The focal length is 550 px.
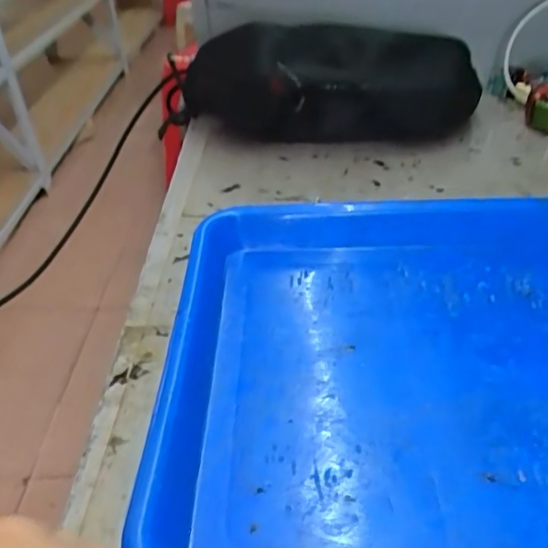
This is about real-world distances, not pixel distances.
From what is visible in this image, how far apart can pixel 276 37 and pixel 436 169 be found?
0.627 ft

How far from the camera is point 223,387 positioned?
283 mm

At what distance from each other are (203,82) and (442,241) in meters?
0.338

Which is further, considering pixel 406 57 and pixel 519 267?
pixel 406 57

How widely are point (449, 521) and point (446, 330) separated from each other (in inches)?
4.43

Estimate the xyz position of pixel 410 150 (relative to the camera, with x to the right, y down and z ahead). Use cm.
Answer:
(12.4, -11.2, 49.1)

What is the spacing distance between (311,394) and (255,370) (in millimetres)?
34

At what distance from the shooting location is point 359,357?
294 millimetres

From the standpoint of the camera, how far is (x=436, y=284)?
0.338 m

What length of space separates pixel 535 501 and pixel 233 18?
629mm

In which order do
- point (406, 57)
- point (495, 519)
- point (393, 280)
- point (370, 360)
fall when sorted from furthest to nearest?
point (406, 57)
point (393, 280)
point (370, 360)
point (495, 519)

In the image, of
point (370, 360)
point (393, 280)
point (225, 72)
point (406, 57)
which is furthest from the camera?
point (225, 72)

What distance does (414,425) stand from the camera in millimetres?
258

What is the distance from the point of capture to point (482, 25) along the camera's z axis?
575 mm

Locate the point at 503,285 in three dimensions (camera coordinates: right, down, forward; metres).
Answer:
(0.140, 0.007, 0.331)

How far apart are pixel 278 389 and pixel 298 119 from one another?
34.1 centimetres

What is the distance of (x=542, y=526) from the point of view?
0.710 ft

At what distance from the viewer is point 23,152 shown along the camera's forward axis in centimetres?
218.7

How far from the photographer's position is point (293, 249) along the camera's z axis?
368 millimetres

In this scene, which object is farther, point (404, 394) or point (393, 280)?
point (393, 280)

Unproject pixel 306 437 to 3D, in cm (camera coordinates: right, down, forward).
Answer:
(1.5, 7.7, 25.6)

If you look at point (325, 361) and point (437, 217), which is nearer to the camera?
point (325, 361)

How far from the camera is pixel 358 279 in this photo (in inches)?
13.54
